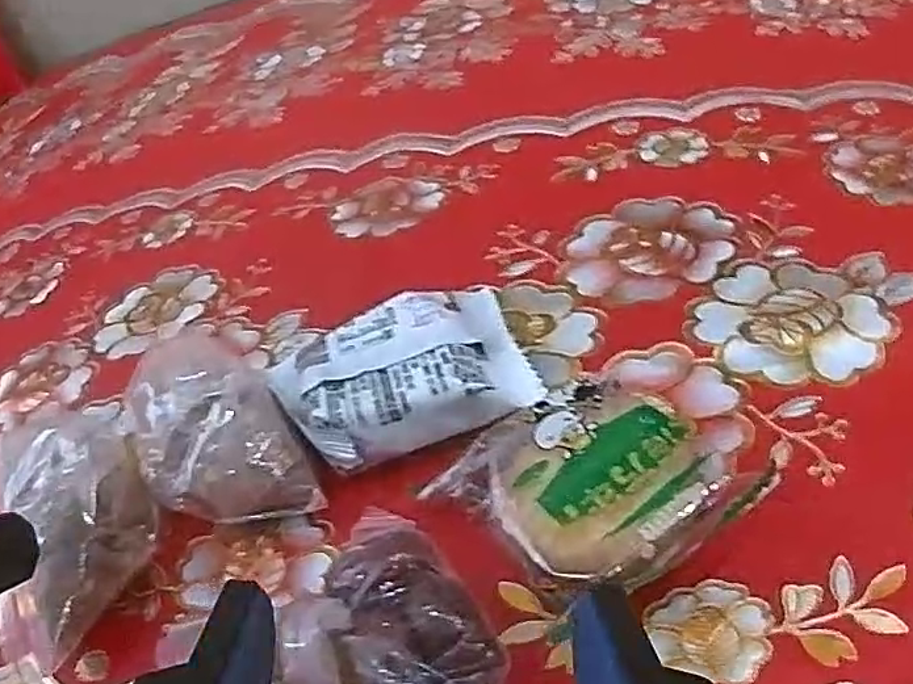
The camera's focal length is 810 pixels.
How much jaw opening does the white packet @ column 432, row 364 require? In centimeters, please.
6.6 centimetres

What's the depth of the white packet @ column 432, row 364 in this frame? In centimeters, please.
22.4 centimetres

